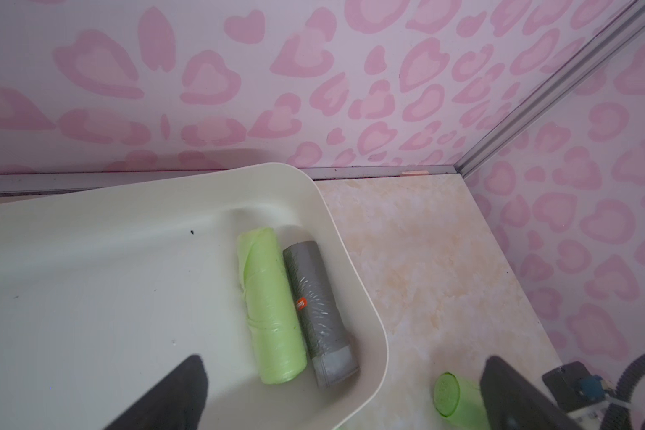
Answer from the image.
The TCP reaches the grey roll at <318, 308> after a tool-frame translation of 1.1 inches to the left, 5.6 inches down and 6.6 inches forward.
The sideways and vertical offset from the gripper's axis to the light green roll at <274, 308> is 2.7 inches to the left and 4.8 inches down.
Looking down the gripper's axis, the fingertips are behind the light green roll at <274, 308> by 5.9 inches.
